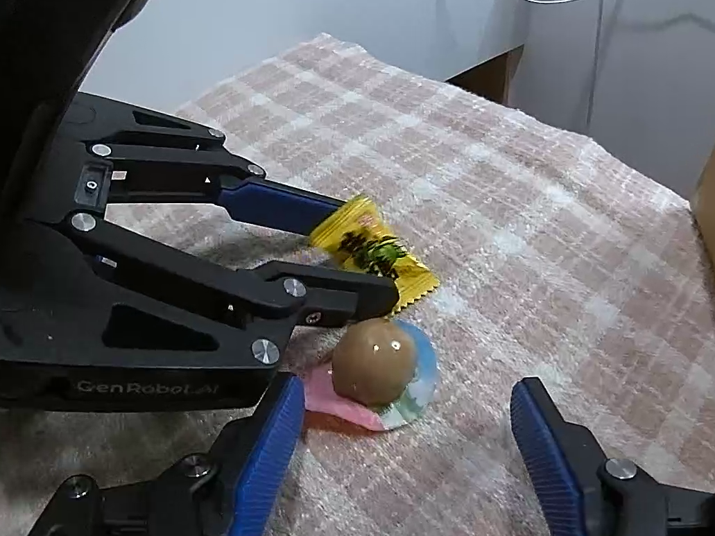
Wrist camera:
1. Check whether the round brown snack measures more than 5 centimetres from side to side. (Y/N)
N
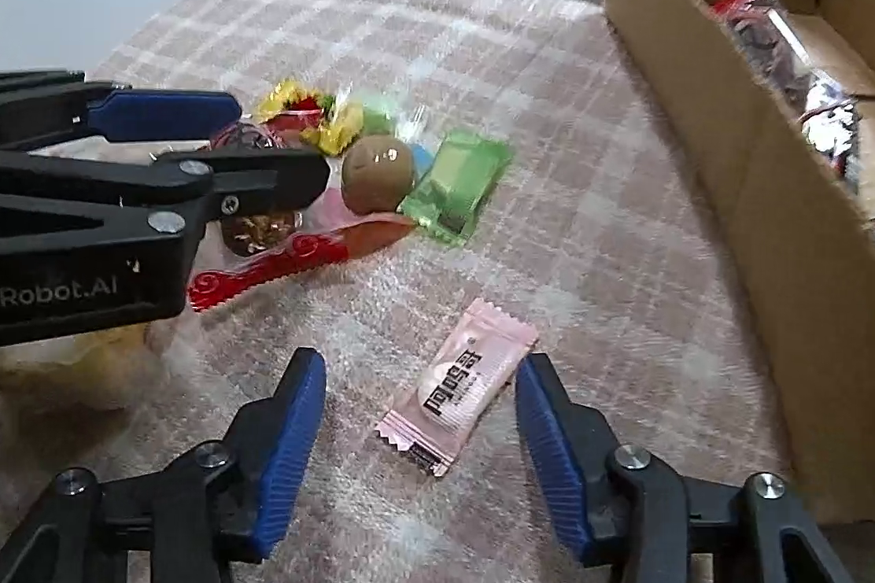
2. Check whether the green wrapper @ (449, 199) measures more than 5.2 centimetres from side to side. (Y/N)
N
